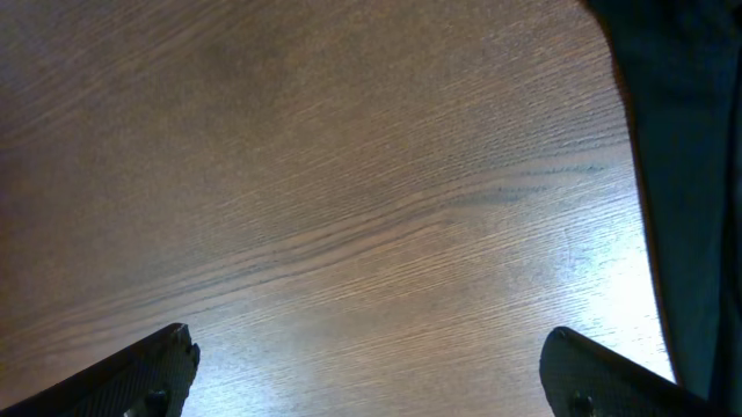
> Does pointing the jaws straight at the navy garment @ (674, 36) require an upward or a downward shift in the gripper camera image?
up
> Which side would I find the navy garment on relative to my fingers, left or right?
right
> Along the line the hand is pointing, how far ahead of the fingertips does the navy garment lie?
145 millimeters
